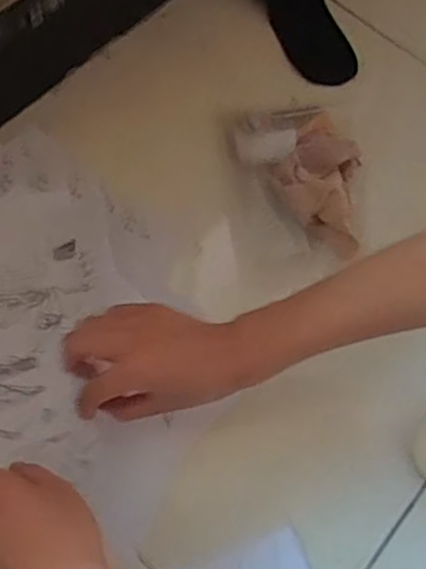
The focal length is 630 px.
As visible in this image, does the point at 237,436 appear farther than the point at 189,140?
No

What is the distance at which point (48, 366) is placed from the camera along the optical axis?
1.756 ft

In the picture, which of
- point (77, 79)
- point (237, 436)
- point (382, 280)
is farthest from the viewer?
point (77, 79)

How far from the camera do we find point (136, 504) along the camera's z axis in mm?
515

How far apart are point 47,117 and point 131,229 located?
0.513 ft

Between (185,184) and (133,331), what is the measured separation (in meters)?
0.234

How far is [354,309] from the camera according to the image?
40.1cm

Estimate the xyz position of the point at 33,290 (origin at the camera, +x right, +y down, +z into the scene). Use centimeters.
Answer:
(-16.3, 0.5, 57.0)

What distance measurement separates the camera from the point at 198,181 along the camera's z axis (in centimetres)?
63.2

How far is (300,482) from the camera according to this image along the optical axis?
546 mm

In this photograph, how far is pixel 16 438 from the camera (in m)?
0.512

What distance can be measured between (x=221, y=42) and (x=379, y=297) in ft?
1.517

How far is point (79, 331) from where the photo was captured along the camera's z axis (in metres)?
0.444

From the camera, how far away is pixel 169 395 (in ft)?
1.477

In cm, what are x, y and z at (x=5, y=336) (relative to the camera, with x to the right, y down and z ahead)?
(-18.3, 4.6, 55.3)

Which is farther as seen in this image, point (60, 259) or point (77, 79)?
point (77, 79)

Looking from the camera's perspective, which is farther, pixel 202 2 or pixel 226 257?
pixel 202 2

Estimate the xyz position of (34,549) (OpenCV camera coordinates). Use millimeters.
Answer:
(-98, 145, 343)

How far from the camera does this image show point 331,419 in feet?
1.924

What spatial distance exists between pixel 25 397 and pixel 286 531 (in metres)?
0.244

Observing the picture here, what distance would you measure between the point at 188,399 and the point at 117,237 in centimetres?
21.4

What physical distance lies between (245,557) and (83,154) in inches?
16.09

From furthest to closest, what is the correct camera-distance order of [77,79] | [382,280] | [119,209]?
1. [77,79]
2. [119,209]
3. [382,280]
